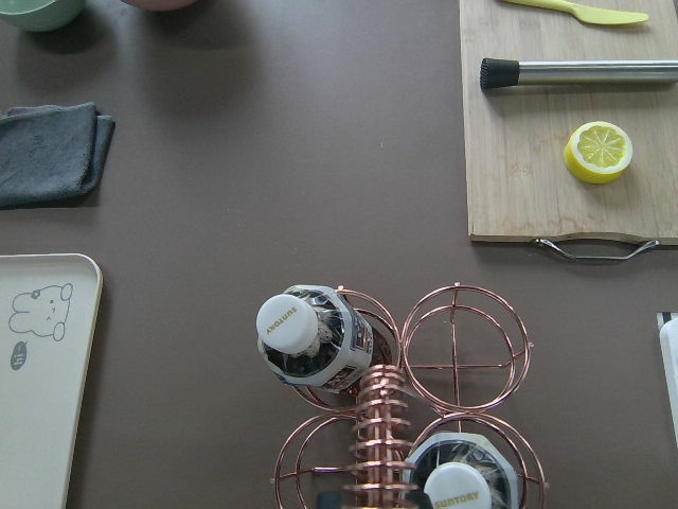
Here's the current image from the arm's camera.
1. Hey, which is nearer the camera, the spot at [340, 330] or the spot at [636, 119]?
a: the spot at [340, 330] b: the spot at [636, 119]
a
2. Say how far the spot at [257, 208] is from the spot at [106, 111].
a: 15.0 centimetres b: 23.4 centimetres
b
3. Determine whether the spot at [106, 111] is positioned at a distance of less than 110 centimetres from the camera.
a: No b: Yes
b
